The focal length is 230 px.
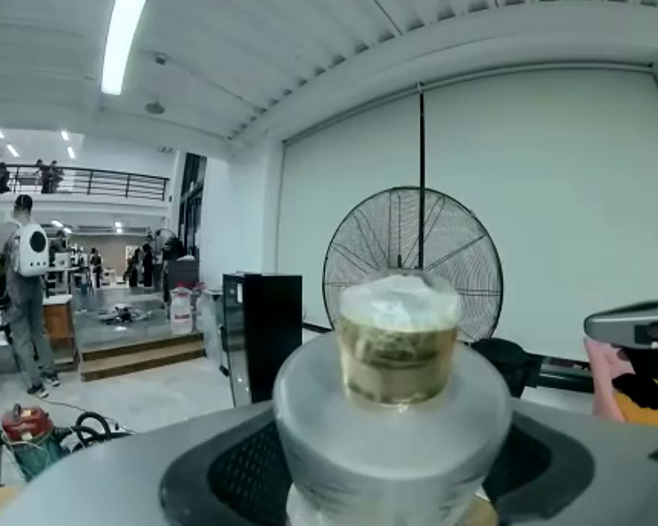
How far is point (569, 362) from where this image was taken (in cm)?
92.2

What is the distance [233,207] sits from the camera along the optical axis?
11.409 ft

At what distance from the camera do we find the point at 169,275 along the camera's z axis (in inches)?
136.61

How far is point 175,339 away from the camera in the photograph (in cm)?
288.2

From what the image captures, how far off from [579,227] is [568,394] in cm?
108.2

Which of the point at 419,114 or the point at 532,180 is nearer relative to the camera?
the point at 532,180

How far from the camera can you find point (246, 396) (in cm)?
142.9

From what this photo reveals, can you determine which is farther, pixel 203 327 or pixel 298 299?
pixel 203 327

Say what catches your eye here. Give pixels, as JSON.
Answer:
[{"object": "small container", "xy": [391, 408]}]

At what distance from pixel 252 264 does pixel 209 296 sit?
0.652 meters

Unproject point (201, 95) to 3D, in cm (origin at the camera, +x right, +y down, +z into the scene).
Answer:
(-161.0, -198.5, 243.8)

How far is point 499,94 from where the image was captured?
1.181 metres

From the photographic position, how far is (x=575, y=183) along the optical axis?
2.833 ft

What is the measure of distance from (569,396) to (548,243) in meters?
1.014

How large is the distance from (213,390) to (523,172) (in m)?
3.090

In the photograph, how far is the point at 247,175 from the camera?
3220mm

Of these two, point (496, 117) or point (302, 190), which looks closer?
point (496, 117)

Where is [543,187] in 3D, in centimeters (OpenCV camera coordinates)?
(127.8, -50.6, 101.2)
